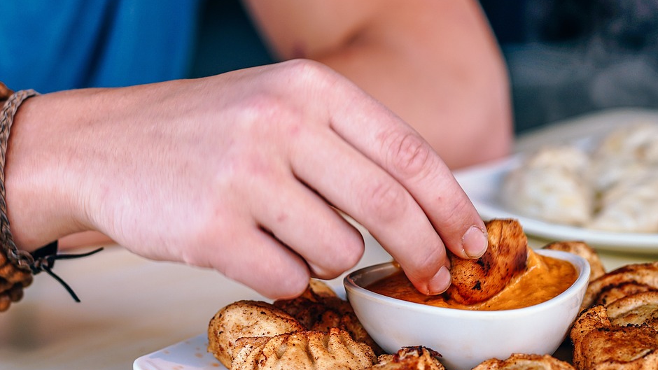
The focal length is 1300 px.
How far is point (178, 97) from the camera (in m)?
0.526
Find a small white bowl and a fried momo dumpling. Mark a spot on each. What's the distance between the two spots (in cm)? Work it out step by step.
Small white bowl: pixel (466, 325), depth ~ 49.9 cm
Fried momo dumpling: pixel (292, 366), depth ~ 49.5 cm
Offset in the image plane ~ 6.8 cm
Depth offset = 49.9 - 49.5 = 0.4 cm
Distance = sqrt(offset in the image plane**2 + depth offset**2) = sqrt(6.8**2 + 0.4**2) = 6.8 cm
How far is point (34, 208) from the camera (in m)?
0.560
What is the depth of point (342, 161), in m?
0.491
